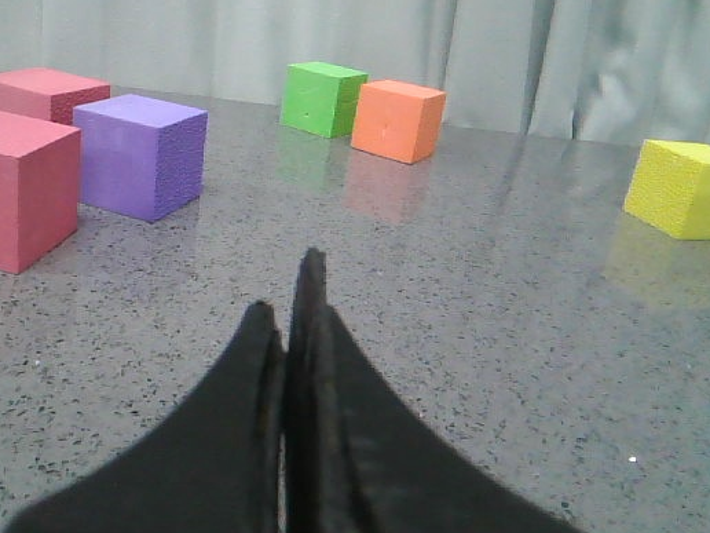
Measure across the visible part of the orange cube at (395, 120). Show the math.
Actual size ≈ 7.9 cm
Opposite edges: (357, 113), (439, 129)
Size in pixels = √((439 − 357)² + (129 − 113)²) = 84 px
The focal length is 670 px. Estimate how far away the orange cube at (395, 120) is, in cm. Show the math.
Distance = focal length × actual size ÷ size in pixels = 670 × 7.9 ÷ 84 = 63.0 cm
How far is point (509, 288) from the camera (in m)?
0.390
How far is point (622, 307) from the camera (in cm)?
38.6
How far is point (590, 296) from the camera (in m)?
0.395
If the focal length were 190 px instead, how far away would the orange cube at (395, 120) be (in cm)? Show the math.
Distance = focal length × actual size ÷ size in pixels = 190 × 7.9 ÷ 84 = 17.9 cm
